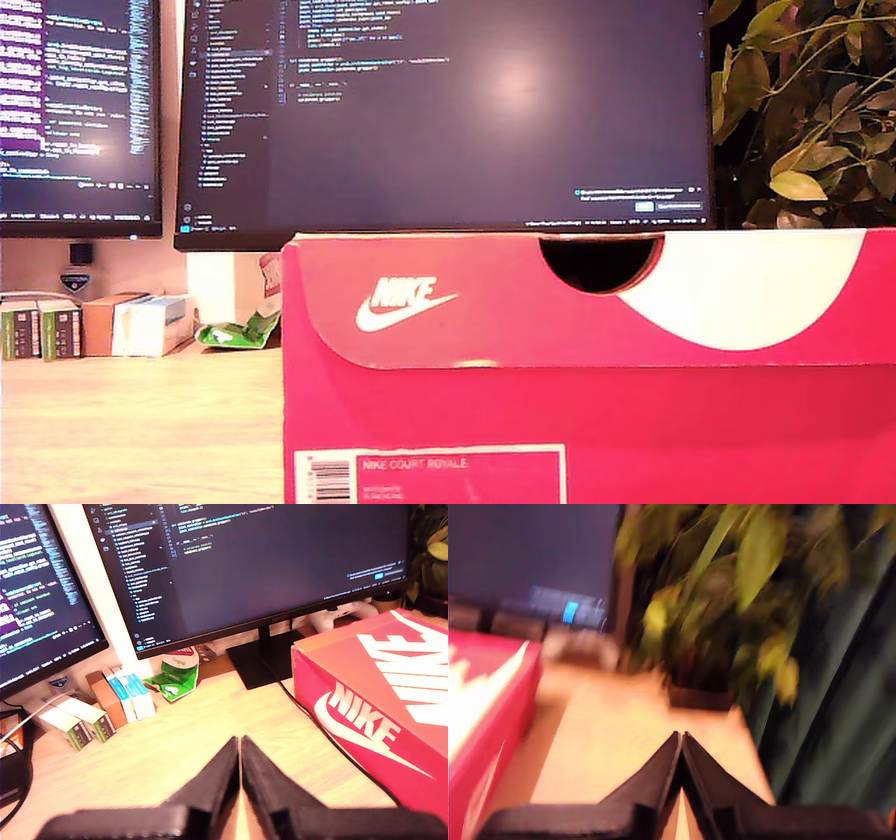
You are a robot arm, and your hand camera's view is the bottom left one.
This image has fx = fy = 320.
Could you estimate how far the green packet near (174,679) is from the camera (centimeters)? 67.9 centimeters.
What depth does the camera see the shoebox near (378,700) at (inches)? 14.7 inches.
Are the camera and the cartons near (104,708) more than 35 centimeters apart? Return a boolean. True
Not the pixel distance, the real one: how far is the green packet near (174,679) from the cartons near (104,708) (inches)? 6.5 inches.
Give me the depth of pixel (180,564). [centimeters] 51.8 centimeters.
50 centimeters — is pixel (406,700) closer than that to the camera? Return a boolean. True
